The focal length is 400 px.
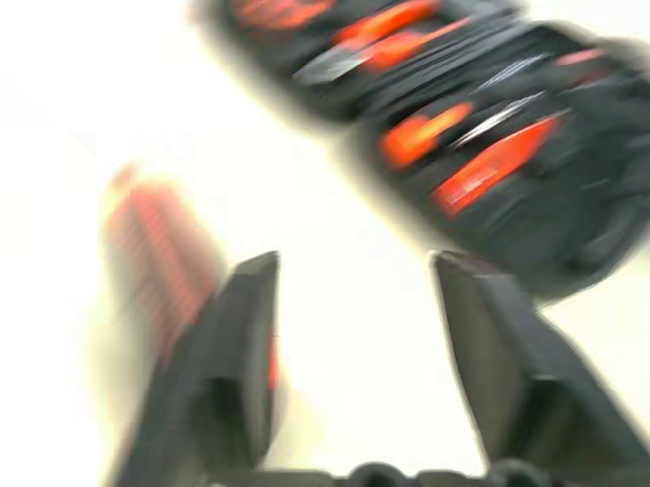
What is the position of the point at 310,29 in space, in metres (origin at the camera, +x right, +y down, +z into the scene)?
(-0.008, -0.135, 0.248)

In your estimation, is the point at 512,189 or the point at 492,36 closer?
the point at 512,189

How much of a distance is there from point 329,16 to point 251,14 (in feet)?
0.163

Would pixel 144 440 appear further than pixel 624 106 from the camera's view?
No

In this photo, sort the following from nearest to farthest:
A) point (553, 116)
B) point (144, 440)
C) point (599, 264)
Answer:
1. point (144, 440)
2. point (599, 264)
3. point (553, 116)

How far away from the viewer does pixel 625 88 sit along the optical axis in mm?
263

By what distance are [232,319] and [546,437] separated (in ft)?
0.188

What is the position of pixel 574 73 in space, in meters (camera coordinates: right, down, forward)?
(0.169, -0.115, 0.265)

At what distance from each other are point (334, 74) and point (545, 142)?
127 millimetres

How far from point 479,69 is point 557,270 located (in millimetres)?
138

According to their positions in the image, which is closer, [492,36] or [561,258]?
[561,258]

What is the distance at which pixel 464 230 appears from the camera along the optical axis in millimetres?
194

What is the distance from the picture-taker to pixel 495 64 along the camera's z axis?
255mm

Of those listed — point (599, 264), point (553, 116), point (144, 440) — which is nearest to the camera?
point (144, 440)

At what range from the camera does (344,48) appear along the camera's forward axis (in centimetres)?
24.3

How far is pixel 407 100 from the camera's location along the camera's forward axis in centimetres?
22.3

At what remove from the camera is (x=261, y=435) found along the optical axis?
0.237 ft

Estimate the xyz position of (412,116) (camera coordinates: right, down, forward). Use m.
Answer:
(0.050, -0.072, 0.223)

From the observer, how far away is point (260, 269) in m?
0.083

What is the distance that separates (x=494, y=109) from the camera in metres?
0.233

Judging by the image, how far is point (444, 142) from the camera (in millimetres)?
215

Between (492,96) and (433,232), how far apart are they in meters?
0.103
